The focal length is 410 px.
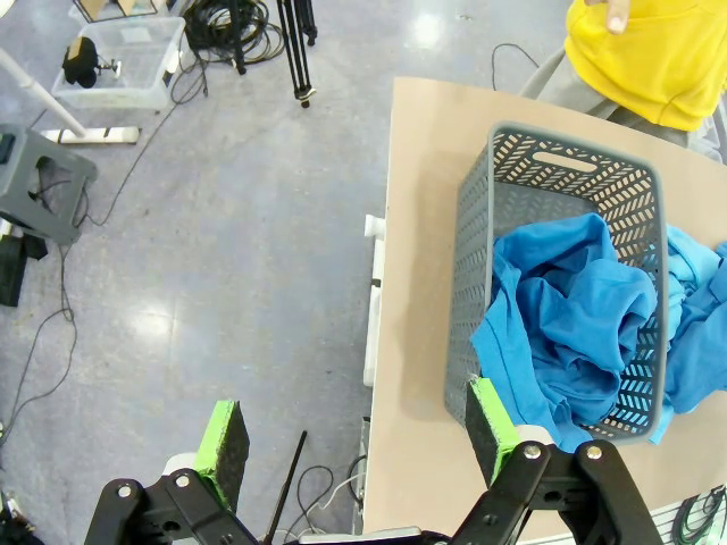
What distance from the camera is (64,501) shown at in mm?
1138

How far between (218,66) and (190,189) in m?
0.53

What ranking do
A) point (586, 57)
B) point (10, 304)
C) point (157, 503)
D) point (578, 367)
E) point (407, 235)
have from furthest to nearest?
point (10, 304) > point (586, 57) > point (407, 235) > point (578, 367) > point (157, 503)

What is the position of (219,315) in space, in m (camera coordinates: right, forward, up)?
(-0.472, 1.293, -0.131)

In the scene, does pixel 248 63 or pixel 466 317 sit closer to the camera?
pixel 466 317

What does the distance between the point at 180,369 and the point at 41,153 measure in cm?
87.3

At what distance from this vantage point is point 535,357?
390mm

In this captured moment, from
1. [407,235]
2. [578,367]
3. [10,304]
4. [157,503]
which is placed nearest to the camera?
[157,503]

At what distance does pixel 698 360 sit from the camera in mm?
393

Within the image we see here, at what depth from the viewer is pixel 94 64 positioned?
1.25 meters

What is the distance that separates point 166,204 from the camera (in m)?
1.33

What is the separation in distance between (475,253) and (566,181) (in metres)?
0.18

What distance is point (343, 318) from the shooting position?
1320 mm

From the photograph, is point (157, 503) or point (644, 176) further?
point (644, 176)

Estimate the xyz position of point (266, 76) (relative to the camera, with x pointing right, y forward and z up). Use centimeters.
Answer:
(-37.0, 141.6, 76.0)

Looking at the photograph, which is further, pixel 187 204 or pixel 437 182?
pixel 187 204

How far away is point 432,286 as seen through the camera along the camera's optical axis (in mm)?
458

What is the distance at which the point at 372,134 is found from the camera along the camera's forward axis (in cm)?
140.8

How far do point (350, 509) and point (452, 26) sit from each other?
6.311ft

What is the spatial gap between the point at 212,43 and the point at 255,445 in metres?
1.52

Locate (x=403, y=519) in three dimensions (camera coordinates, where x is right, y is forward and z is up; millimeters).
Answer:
(47, 422, -286)

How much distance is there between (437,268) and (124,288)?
4.055 ft

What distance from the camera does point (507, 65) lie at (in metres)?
1.50
